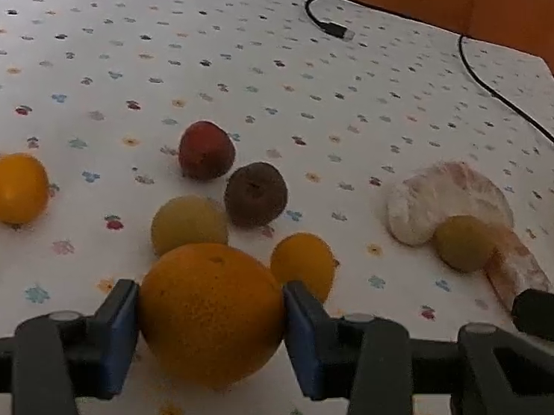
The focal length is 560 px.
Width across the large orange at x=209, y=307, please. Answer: 3.6 centimetres
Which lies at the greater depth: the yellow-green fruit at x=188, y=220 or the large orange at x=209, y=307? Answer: the yellow-green fruit
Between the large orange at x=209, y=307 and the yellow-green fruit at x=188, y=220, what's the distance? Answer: 6.0 centimetres
